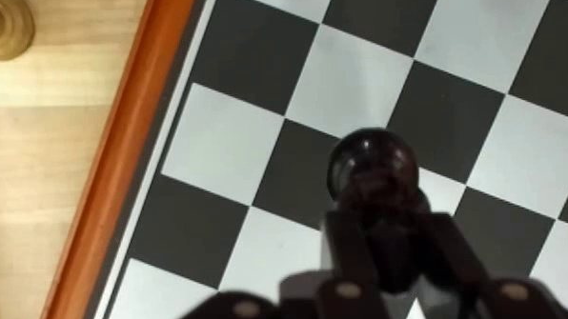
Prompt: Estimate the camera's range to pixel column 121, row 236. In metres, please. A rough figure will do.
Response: Estimated at 0.29 metres.

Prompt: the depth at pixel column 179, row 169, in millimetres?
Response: Pixel column 179, row 169 sits about 290 millimetres away.

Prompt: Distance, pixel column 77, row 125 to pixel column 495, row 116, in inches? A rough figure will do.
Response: Around 7 inches.

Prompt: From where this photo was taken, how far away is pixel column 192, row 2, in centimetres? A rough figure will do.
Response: The depth is 28 centimetres.

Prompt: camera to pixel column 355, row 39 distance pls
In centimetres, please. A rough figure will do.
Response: 28 centimetres.

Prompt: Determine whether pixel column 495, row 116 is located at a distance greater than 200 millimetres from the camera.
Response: yes

